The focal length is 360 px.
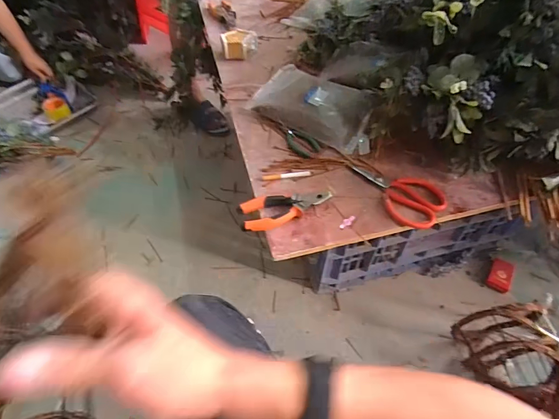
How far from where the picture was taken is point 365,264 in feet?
3.206

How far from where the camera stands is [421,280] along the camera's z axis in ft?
3.342

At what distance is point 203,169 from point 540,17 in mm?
986

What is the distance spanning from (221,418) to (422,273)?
90.0 cm

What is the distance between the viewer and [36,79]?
1.416m

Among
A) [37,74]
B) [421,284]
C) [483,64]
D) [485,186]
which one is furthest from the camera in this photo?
[37,74]

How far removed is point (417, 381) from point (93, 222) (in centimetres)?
105.7

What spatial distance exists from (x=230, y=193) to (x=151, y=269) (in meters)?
0.344

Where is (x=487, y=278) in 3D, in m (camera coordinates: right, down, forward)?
(0.584, 0.195, 1.022)

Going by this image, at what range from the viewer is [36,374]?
7.79 inches

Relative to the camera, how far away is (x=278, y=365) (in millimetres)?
249

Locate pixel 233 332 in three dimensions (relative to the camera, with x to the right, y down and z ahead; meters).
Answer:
(-0.057, 0.154, 0.453)

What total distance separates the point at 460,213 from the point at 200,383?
52.8 centimetres

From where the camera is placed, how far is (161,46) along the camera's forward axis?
1.712 meters

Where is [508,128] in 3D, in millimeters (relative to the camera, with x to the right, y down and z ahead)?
(365, -129, 578)

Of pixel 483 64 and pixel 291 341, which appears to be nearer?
pixel 483 64

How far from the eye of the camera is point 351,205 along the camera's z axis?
0.612m

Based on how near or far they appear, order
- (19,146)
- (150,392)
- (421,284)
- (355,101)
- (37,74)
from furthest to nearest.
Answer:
(37,74) > (19,146) > (421,284) > (355,101) > (150,392)

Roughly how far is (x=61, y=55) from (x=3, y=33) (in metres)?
0.191

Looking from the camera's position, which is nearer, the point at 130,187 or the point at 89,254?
the point at 89,254

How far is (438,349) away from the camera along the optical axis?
90.8 cm

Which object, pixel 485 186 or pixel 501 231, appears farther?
pixel 501 231

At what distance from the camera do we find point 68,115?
1369mm
